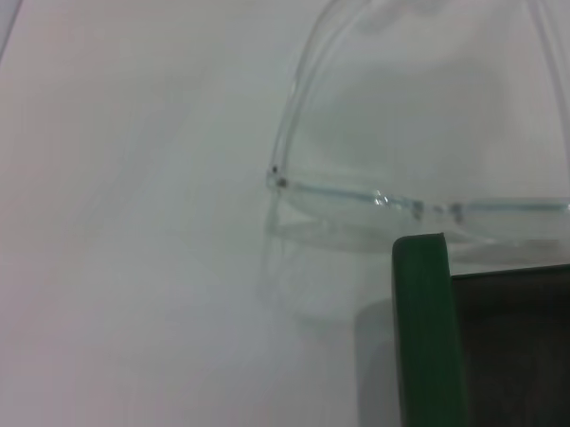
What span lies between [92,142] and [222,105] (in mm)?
88

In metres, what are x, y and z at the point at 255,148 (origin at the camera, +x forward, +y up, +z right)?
(0.318, 0.036, -0.016)

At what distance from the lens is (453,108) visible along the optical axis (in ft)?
0.953

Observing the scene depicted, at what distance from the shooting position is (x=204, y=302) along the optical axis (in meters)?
0.298

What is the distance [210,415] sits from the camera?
27.7 cm

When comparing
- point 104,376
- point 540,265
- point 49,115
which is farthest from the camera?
point 49,115

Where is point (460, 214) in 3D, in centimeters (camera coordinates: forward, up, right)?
(27.5, 0.0, 8.3)

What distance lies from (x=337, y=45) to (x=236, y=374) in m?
0.185

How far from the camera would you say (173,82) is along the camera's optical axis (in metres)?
0.352

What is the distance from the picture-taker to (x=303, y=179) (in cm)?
30.3

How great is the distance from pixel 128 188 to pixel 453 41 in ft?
0.644

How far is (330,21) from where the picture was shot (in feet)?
1.084

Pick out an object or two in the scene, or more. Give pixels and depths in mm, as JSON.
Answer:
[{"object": "bridge", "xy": [428, 207], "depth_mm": 279}]

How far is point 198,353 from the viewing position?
0.289m

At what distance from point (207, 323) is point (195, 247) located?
1.67 inches

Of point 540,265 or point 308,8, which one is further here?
point 308,8

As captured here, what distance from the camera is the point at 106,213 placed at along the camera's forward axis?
13.20 inches

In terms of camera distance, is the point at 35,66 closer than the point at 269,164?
No
